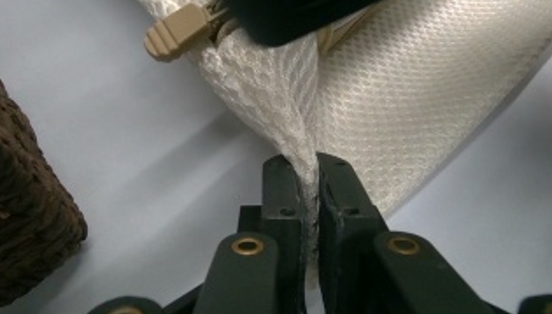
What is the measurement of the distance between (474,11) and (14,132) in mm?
167

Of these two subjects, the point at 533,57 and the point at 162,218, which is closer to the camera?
the point at 162,218

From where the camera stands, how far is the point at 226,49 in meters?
0.085

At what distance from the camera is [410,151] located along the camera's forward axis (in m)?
0.113

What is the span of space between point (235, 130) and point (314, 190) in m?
0.045

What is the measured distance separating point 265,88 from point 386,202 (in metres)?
0.046

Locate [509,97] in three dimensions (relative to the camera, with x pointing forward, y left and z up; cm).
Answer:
(14.6, -8.8, 2.2)

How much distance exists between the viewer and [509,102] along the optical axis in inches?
5.68

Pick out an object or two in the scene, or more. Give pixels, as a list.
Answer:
- mesh [291,121]

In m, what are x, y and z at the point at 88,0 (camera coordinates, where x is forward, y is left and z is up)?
(0.146, 0.073, 0.061)

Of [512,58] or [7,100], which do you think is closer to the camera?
[7,100]

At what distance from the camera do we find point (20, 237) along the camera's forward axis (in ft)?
0.247

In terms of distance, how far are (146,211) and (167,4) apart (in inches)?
2.20

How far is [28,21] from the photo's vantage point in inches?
5.44

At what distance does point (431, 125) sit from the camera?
0.121 meters

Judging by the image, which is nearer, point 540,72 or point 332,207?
point 332,207

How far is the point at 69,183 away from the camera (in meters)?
0.108

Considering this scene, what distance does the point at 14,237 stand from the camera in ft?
0.244
